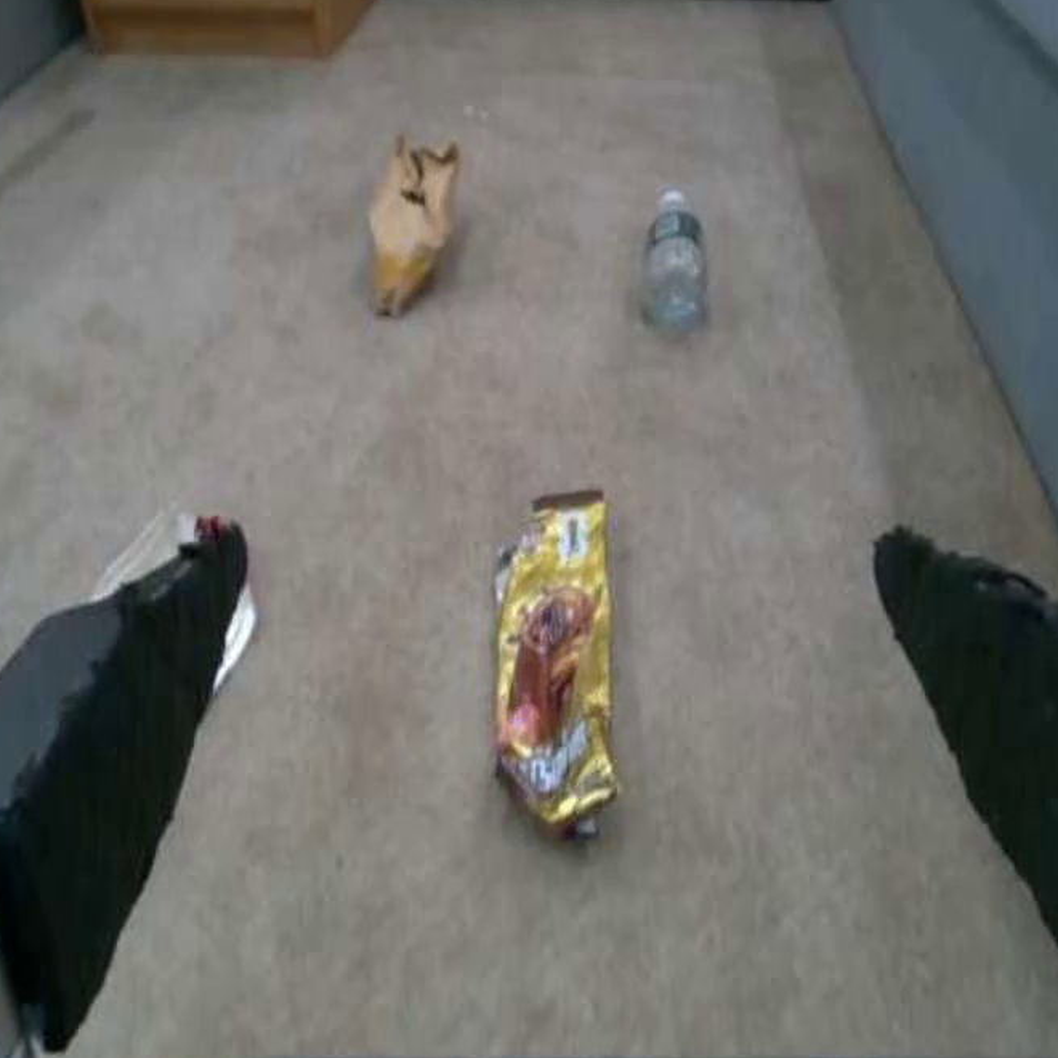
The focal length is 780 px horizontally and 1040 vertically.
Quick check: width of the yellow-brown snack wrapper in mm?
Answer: ~68 mm
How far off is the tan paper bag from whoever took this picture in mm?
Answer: ~742 mm
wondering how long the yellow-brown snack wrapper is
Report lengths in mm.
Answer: ~194 mm
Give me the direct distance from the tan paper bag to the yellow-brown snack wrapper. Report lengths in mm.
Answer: ~419 mm
